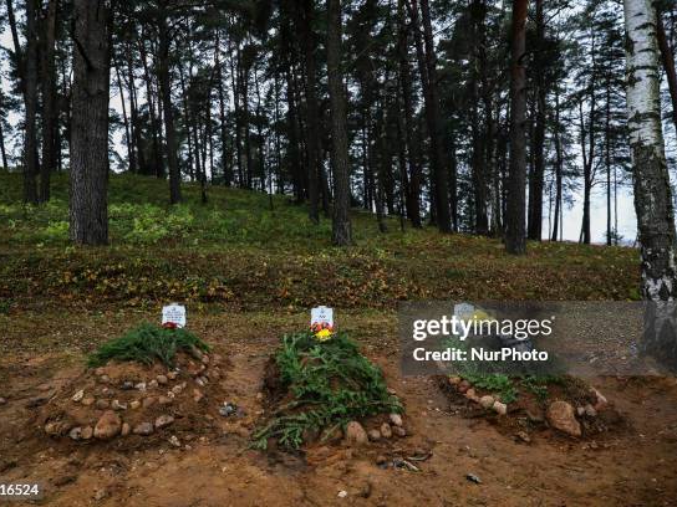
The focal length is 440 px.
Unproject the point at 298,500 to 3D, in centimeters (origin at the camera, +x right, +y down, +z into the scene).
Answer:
(-27, 164, 292)

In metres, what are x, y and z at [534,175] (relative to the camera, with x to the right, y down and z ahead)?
(9.19, -3.65, 20.91)

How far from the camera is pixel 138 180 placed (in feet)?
95.1

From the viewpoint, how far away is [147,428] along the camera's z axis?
11.7 ft

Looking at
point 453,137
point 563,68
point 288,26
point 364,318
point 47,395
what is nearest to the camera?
point 47,395

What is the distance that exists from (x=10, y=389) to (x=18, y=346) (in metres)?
1.50

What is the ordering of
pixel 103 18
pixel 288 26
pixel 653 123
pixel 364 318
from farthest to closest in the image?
pixel 288 26
pixel 103 18
pixel 364 318
pixel 653 123

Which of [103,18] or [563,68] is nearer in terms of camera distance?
[103,18]

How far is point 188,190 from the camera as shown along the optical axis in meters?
28.6

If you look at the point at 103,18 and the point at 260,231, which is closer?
the point at 103,18

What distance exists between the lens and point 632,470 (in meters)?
3.39

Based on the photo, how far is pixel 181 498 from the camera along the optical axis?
2.87 meters

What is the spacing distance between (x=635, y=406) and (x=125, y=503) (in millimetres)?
4666

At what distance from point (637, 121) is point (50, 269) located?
996 cm

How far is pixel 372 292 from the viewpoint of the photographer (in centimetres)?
920

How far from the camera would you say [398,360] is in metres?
5.52

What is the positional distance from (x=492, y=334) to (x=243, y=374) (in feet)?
9.34

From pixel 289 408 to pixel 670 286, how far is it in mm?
4674

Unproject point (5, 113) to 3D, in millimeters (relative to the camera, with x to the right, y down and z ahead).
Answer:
(-28848, -12125, 37677)

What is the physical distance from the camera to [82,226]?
10.0 metres

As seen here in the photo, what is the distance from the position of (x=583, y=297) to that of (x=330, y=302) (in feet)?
18.7

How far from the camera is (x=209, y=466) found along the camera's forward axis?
3249 mm

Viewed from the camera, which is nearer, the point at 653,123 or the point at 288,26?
the point at 653,123
